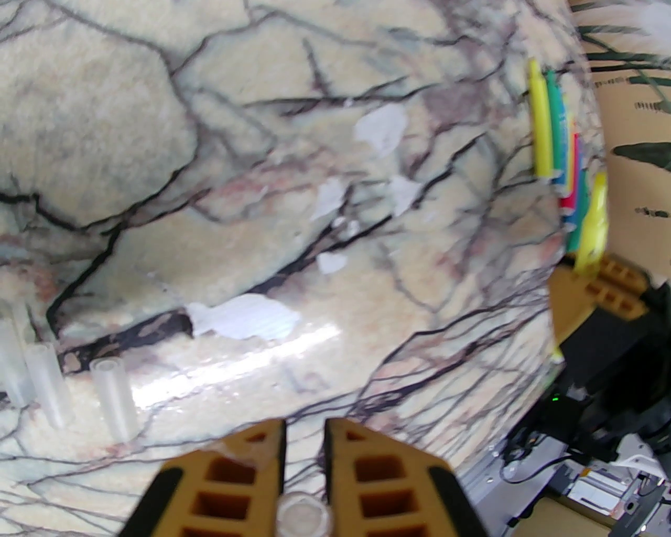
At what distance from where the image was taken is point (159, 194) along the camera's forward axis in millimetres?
126

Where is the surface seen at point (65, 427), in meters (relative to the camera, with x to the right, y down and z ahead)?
(-0.111, 0.079, 0.116)

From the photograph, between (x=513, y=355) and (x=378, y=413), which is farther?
(x=513, y=355)

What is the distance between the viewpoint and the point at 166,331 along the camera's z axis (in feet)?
0.444

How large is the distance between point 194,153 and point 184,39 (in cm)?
5.2

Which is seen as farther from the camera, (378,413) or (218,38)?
(378,413)

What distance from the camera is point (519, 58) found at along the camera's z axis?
0.225 meters

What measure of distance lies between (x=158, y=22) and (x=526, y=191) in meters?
0.283

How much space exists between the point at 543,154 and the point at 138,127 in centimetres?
29.9

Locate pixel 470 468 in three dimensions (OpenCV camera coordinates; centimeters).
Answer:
(17.7, 22.5, 28.8)

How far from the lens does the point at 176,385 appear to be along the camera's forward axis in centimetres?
14.0

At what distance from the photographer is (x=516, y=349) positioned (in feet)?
0.901

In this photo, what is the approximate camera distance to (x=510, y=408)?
0.301 m

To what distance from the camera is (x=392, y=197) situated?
177 millimetres

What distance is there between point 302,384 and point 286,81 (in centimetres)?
14.5

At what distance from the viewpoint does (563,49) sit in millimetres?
282

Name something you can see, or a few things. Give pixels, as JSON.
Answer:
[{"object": "pen cap", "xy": [303, 516]}]

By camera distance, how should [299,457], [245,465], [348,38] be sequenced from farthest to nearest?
[299,457] > [348,38] > [245,465]
